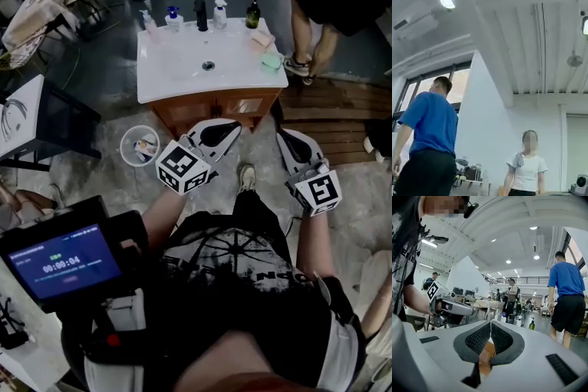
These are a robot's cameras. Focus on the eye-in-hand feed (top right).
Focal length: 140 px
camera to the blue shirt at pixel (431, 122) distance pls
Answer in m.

0.890 m

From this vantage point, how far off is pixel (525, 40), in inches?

76.4 in

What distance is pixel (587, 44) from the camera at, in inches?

67.6 in

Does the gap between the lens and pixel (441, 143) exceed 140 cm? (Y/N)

N

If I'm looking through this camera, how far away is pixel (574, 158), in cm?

209.8 cm

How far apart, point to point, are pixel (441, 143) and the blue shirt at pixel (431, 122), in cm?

16.1 cm

